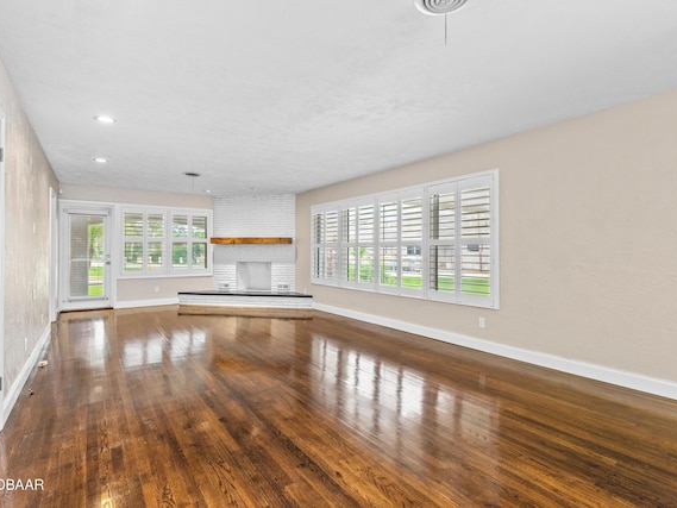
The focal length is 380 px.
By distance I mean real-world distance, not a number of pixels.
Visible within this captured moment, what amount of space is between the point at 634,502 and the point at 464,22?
2594 mm

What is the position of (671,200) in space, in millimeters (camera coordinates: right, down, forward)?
(2724, -439, 3189)

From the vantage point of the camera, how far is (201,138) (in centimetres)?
429

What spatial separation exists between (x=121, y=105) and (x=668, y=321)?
498 cm

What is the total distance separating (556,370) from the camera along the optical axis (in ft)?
12.7

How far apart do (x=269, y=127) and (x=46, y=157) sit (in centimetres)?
343

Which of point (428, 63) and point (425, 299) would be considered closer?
point (428, 63)

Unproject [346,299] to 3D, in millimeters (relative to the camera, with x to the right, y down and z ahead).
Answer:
(144, 815, 6862)

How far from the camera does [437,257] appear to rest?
5.15 m

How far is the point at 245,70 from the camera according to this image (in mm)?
2721

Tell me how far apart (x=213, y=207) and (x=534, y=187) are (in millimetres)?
6747

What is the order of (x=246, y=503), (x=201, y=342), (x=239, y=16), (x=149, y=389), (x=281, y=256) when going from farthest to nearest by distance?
(x=281, y=256)
(x=201, y=342)
(x=149, y=389)
(x=239, y=16)
(x=246, y=503)

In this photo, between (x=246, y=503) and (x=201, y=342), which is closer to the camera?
(x=246, y=503)

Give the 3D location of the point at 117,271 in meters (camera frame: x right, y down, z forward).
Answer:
(-4.47, 0.36, 7.56)

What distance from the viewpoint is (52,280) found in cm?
594

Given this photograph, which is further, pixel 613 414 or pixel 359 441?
pixel 613 414

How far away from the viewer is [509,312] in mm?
4348

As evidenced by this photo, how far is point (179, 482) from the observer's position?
1901 millimetres

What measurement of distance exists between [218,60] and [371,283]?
4.38 metres

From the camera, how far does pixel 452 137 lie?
14.1 feet

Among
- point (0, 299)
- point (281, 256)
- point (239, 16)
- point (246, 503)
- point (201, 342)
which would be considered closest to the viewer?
point (246, 503)

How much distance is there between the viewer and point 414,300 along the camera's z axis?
18.1ft

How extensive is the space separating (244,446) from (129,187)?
6846 millimetres
